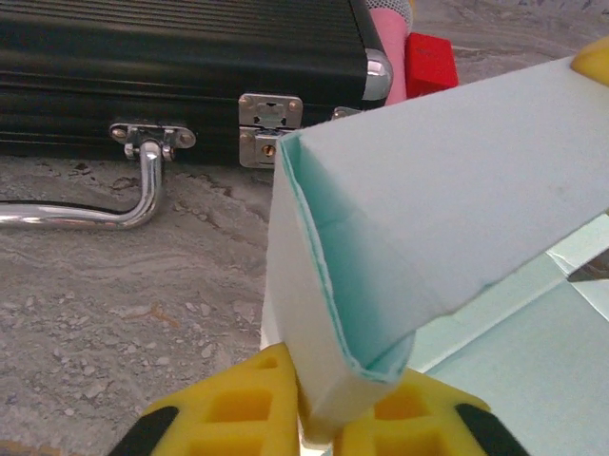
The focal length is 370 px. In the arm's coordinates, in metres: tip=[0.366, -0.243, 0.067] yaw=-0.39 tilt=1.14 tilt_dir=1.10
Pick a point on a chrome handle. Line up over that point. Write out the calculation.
Chrome handle: pixel (143, 180)
Going straight down, the gripper lands at: (314, 368)
Error right in the image ≈ -0.069 m
Error up in the image ≈ 0.083 m
Image right, in the arm's axes = (cos(yaw), sin(yaw)) = (cos(-0.39), sin(-0.39)) = (0.925, -0.380)
Image up, in the arm's axes = (-sin(yaw), cos(yaw)) = (0.380, 0.925)
Move = error right × image right + error up × image up = -0.069 × (0.925, -0.380) + 0.083 × (0.380, 0.925) = (-0.032, 0.103) m
Goal = tip + move = (0.366, -0.243) + (-0.032, 0.103) = (0.334, -0.140) m
Distance to move = √((-0.032)² + 0.103²) = 0.108 m
Lined up before moving (within 0.02 m)? 0.108 ≥ 0.02, so no
